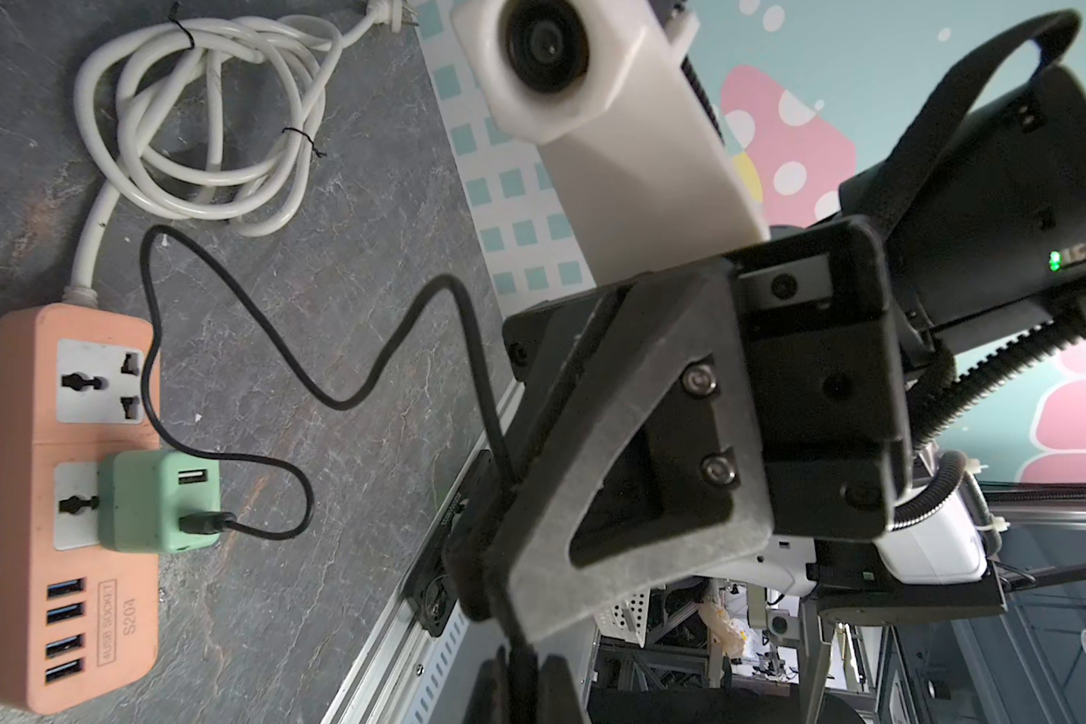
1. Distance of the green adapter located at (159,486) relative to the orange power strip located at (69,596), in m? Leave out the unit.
0.060
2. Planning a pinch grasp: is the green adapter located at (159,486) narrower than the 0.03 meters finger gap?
no
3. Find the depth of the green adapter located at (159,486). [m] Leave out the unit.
0.206
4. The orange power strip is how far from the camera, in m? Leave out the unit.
0.211
